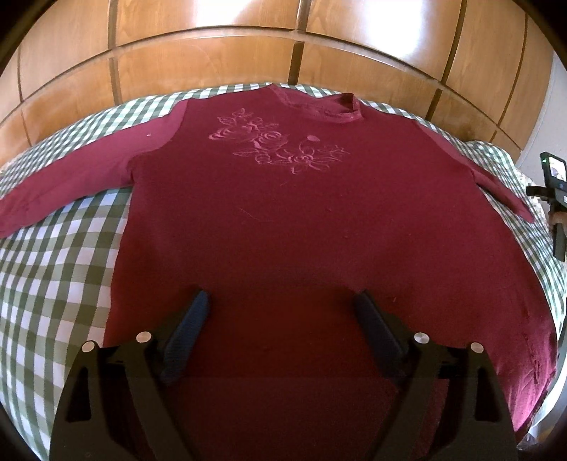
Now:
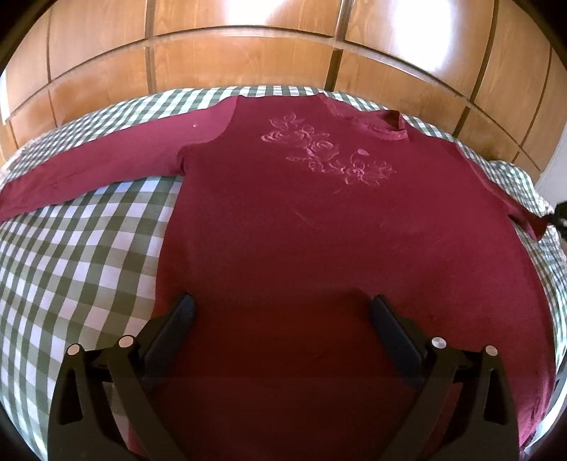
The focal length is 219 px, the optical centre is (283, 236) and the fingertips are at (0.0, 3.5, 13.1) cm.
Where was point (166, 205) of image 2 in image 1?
[123, 216]
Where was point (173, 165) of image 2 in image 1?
[125, 176]
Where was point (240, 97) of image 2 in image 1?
[190, 100]
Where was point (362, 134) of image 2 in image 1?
[313, 120]
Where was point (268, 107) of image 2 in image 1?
[217, 105]
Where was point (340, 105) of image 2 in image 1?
[291, 94]
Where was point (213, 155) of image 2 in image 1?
[161, 161]
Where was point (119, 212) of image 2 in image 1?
[82, 229]
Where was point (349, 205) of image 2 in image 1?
[296, 194]
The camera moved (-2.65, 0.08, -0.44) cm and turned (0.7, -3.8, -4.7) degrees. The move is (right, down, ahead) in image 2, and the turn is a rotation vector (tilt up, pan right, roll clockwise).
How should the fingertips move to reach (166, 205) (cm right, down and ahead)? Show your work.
Match in image 1: (123, 216)
Lens distortion: too large to triangulate
Depth by eye ≈ 15.5 cm
Right of the camera ≈ -9.2 cm
Down from the camera ≈ -2.4 cm
Offset = (right, down, depth) - fingertips = (-9.2, -2.4, 15.5) - (0.0, 3.5, 13.1) = (-9.2, -5.9, 2.4) cm
Between the fingers? no
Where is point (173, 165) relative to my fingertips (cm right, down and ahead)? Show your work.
Match in image 1: (125, 176)
Lens distortion: too large to triangulate
Depth by eye ≈ 16.7 cm
Right of the camera ≈ -9.5 cm
Down from the camera ≈ -6.1 cm
Offset = (right, down, depth) - fingertips = (-9.5, -6.1, 16.7) - (0.0, 3.5, 13.1) = (-9.5, -9.6, 3.6) cm
Between the fingers? no
